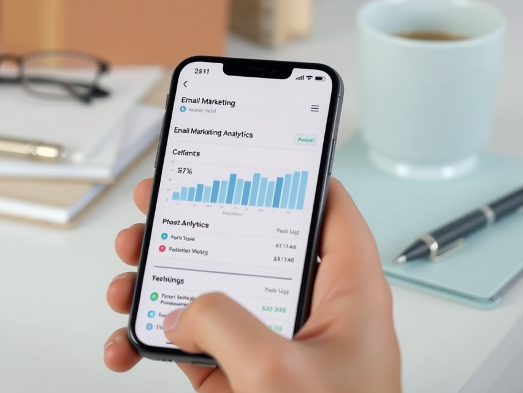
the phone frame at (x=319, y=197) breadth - 0.080 m
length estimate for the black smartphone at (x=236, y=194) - 0.143 m
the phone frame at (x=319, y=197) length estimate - 0.146 m
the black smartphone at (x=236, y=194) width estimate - 0.078 m
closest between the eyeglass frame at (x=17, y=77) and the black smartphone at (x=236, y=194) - The black smartphone
